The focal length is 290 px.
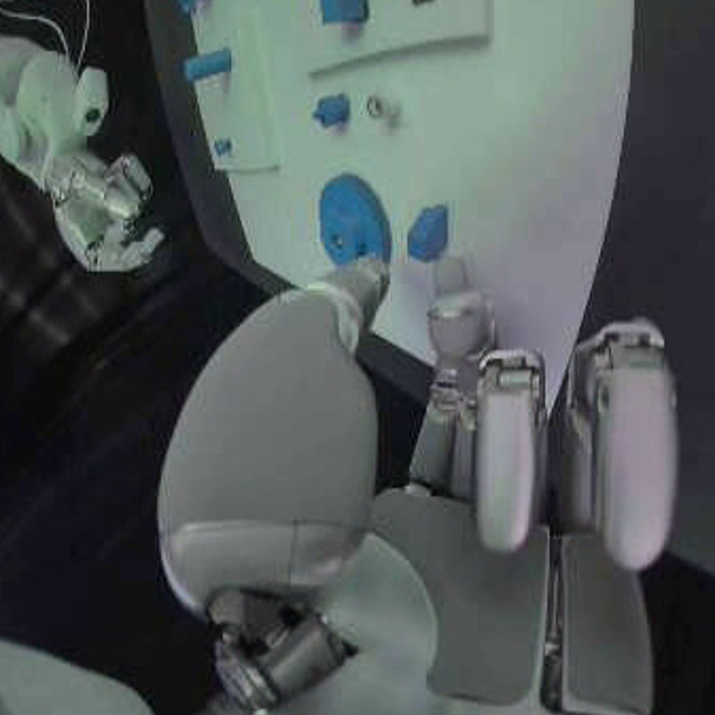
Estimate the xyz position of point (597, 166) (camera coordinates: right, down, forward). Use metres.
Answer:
(0.100, -0.064, 0.082)

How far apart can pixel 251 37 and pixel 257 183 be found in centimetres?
12.7

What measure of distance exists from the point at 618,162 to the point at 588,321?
0.242ft

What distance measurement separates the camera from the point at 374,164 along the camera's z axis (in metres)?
0.17

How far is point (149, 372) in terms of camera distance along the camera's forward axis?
2.934ft

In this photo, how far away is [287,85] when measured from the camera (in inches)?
6.85

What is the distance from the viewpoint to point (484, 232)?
5.63 inches

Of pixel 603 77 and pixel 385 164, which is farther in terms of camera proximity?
pixel 385 164

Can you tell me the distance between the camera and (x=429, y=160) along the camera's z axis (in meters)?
0.14

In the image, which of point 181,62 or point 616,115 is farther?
point 181,62

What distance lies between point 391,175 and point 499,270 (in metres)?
0.08

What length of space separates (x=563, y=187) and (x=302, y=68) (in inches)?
6.81

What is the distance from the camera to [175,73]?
29.6 cm

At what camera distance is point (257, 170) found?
10.44 inches

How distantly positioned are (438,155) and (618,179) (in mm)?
92

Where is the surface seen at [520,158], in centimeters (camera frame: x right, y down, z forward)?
(7.4, -7.4, 10.5)

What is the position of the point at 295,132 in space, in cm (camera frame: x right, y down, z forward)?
(-5.2, -14.0, 19.8)

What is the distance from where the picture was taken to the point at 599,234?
98 millimetres

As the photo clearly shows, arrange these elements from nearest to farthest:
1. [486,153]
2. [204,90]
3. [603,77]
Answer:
[603,77] → [486,153] → [204,90]

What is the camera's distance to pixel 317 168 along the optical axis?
20.6 centimetres

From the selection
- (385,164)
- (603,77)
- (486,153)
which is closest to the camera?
(603,77)

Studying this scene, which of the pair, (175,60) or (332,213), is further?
(175,60)

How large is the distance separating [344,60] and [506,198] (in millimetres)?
111
